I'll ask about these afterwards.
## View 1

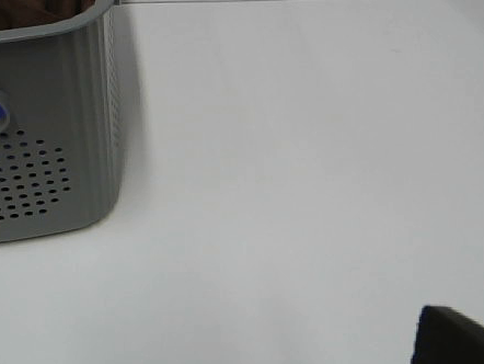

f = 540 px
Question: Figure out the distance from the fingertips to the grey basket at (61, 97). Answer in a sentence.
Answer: Distance from the claw tips to the grey basket at (61, 97) is estimated at 25.0 cm.

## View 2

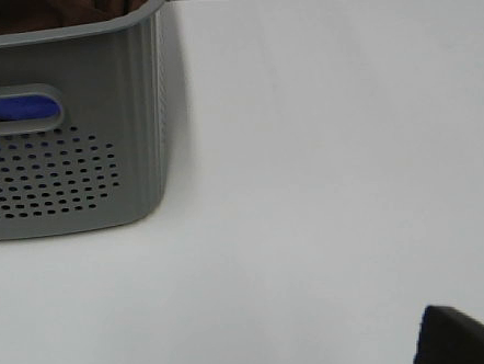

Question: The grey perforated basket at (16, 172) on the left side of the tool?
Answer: Yes

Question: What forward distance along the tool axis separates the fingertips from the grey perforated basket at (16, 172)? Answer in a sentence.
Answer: The fingertips would draw even with the grey perforated basket at (16, 172) after a forward move of 25.7 cm.

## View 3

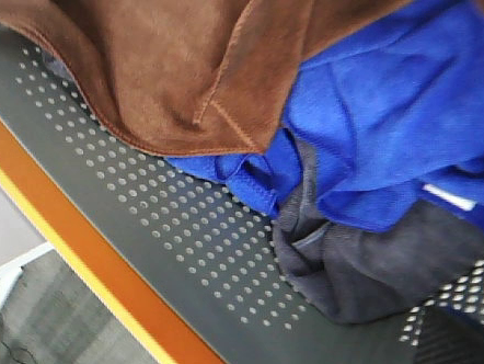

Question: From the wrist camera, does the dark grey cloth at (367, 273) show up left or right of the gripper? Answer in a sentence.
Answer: With respect to the fingers, the dark grey cloth at (367, 273) is located on the right.

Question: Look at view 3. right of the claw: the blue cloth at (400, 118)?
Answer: Yes

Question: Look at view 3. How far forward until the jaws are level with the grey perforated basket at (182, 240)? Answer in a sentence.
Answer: Moving straight along its axis, the tool tip reaches the level of the grey perforated basket at (182, 240) after 19.8 cm.

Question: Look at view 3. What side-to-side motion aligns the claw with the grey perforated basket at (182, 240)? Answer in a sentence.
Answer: The arm's lateral step to align the jaws with the grey perforated basket at (182, 240) is 0.8 cm to the left.

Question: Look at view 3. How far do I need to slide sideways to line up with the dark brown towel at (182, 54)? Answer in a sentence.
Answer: The lateral move that lines the hand up with the dark brown towel at (182, 54) is 0.7 cm to the left.

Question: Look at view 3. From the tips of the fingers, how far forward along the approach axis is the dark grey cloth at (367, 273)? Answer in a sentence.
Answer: For the fingertips to be even with the dark grey cloth at (367, 273), the arm must advance 18.7 cm.

